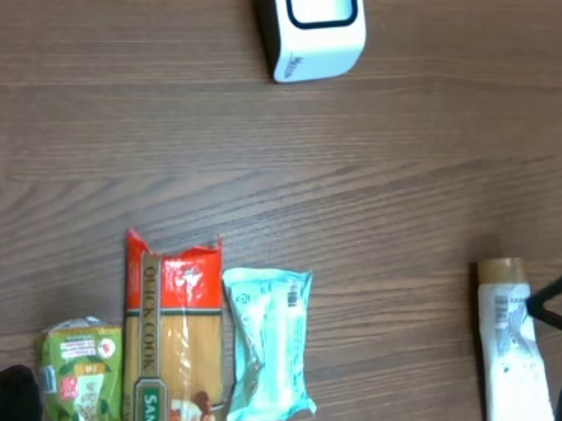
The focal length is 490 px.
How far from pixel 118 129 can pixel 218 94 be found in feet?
0.334

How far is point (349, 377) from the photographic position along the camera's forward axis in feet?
1.511

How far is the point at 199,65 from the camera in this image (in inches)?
19.25

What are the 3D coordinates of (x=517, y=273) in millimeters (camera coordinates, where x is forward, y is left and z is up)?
(494, -241, -64)

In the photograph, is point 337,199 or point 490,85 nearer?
point 337,199

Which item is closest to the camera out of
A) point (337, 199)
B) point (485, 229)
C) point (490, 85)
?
point (337, 199)

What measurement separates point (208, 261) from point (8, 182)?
18.3 centimetres

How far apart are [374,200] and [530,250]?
199 millimetres

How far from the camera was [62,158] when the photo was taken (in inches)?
17.09

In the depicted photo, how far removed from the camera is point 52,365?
354 mm

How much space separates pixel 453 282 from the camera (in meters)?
0.514

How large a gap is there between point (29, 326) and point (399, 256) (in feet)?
1.131

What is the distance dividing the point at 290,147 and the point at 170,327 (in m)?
0.213

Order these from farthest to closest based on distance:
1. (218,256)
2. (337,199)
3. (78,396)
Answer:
1. (337,199)
2. (218,256)
3. (78,396)

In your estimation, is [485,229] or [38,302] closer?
[38,302]

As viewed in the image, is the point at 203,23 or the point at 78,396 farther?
the point at 203,23

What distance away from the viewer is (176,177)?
0.458 meters

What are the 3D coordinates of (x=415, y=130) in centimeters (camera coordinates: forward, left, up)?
(54.3, -14.9, 8.8)

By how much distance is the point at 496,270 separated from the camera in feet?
1.633

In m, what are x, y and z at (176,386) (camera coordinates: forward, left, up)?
(0.380, 0.081, -0.137)

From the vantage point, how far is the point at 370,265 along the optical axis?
492mm

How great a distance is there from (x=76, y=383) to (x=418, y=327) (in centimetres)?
31.9

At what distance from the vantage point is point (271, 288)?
0.435 metres
